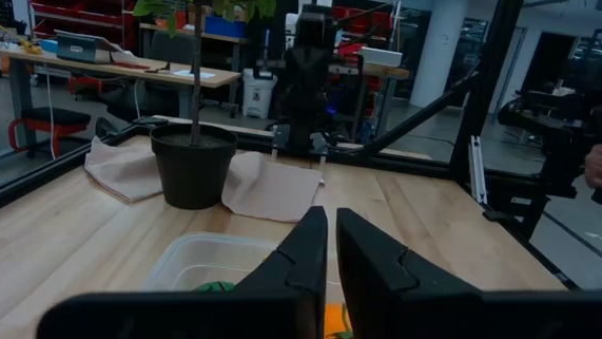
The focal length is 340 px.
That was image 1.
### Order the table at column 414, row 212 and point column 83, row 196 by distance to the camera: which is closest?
point column 83, row 196

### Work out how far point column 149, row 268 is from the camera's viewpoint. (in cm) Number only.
35.7

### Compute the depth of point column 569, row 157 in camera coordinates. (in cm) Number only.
76.7

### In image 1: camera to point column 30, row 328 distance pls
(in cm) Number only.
27.2

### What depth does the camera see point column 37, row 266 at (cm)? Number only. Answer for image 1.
33.4

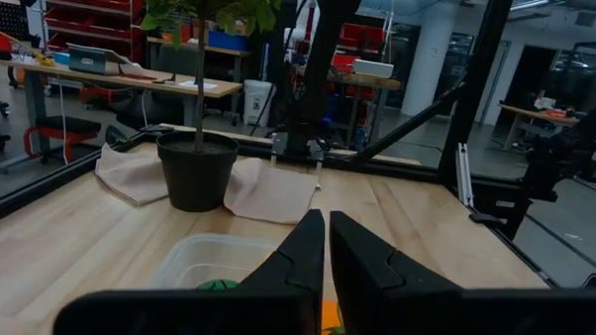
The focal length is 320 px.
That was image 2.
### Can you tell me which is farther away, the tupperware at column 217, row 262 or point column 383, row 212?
point column 383, row 212

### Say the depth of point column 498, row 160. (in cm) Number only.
446.3

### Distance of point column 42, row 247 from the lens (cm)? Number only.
35.7

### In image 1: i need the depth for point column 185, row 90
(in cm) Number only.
245.2

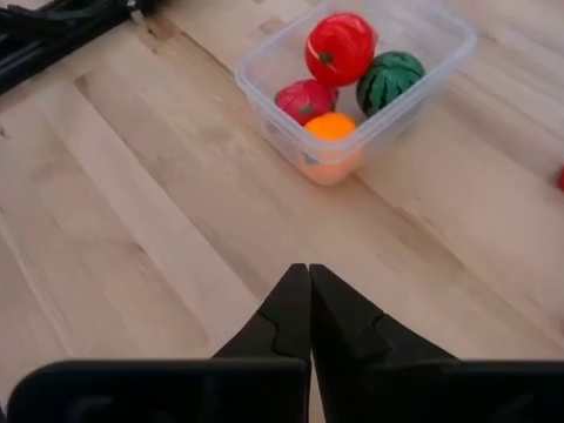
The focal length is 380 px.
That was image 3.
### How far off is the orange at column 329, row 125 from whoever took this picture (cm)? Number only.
30.8

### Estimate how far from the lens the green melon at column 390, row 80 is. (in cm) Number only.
31.6

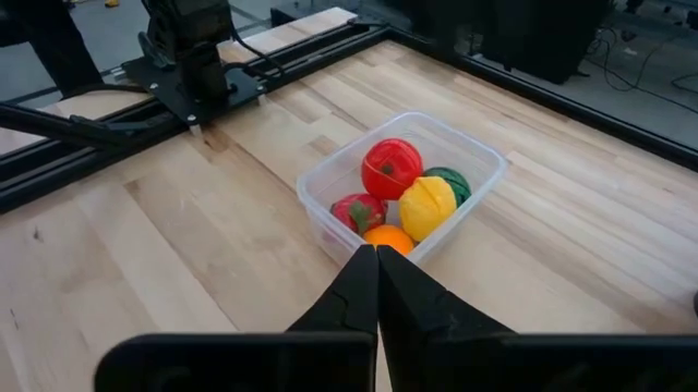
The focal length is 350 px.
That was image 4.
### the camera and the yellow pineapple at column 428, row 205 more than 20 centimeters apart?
Yes.

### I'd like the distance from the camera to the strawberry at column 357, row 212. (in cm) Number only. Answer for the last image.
29.6

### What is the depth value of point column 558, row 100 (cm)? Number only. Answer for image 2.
495.9

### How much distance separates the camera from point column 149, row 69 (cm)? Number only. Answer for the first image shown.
216.8

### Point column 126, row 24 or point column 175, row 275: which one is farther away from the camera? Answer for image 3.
point column 126, row 24

